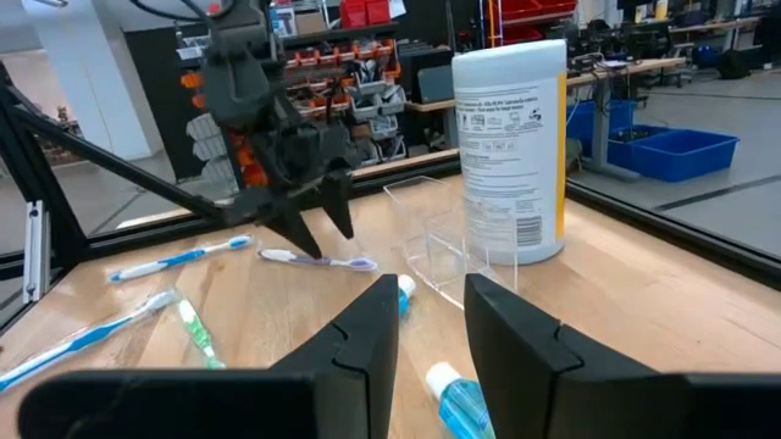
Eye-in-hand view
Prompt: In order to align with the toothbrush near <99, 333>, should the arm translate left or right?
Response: left

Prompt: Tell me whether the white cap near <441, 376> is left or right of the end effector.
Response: right

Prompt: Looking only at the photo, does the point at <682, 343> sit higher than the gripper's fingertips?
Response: no

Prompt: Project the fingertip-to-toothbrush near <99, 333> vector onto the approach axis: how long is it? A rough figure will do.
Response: 24 cm

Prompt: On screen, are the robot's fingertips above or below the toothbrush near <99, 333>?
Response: above

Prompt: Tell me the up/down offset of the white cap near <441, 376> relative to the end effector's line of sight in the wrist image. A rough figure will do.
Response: down 14 cm

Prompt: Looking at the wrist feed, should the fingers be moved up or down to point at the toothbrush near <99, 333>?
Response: down

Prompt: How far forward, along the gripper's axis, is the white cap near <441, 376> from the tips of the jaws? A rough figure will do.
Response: 12 cm

